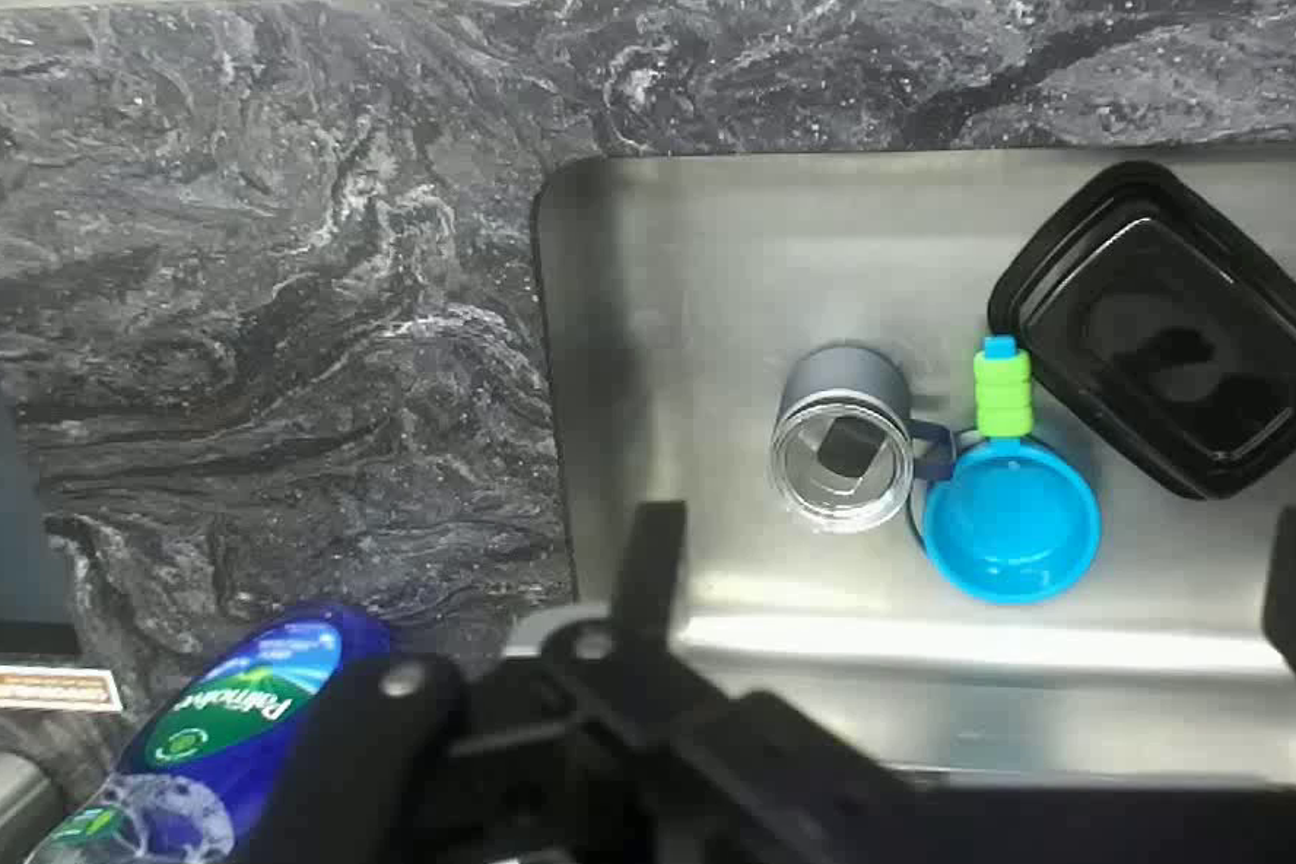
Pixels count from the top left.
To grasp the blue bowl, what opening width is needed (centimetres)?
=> Probably around 11.6 cm.
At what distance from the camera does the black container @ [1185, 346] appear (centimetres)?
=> Close to 66.5 cm.
